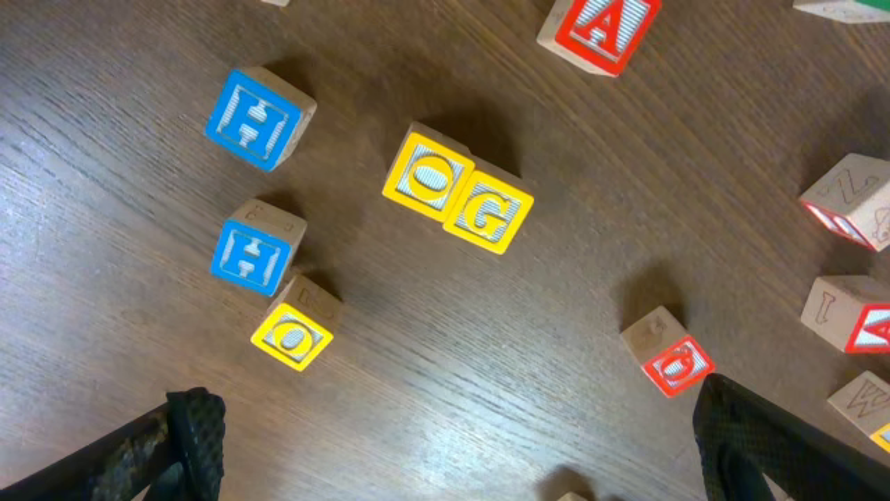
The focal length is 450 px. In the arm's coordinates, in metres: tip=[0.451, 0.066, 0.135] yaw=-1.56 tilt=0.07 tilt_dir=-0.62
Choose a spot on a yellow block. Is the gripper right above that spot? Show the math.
Yellow block: at (492, 206)
Going straight down, the gripper lands at: (433, 226)
Gap right in the picture ≈ 0.026 m
Gap up in the picture ≈ 0.009 m
Picture right, in the arm's axes = (cos(yaw), sin(yaw)) = (cos(-1.56), sin(-1.56)) = (0.011, -1.000)
Picture up, in the arm's axes = (-sin(yaw), cos(yaw)) = (1.000, 0.011)
Move = gap right × picture right + gap up × picture up = 0.026 × (0.011, -1.000) + 0.009 × (1.000, 0.011) = (0.009, -0.026) m
Goal = tip + move = (0.451, 0.066) + (0.009, -0.026) = (0.460, 0.040) m
Distance to move = √(0.009² + (-0.026)²) = 0.028 m
Lined up (within 0.02 m)? 0.028 ≥ 0.02, so no
